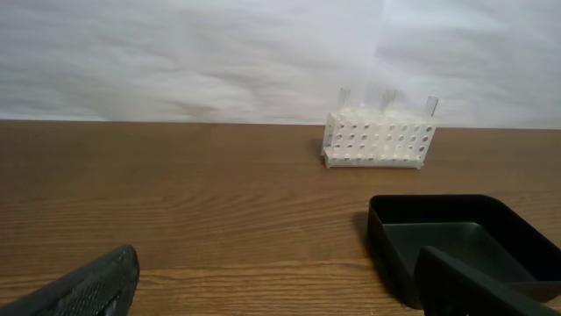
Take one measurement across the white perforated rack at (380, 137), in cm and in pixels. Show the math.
Real size ≈ 18.2 cm
Edges: (326, 128), (435, 130)
Size in pixels = sqrt((435 - 326)^2 + (130 - 128)^2) = 109 px
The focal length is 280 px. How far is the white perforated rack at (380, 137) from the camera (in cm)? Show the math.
Distance from the camera = focal length * real size / size in pixels = 280 * 18.2 / 109 = 46.8 cm
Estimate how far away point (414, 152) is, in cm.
49.4
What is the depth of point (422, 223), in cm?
37.6
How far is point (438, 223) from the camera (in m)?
0.379
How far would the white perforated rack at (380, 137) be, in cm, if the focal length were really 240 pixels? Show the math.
Distance from the camera = focal length * real size / size in pixels = 240 * 18.2 / 109 = 40.1 cm
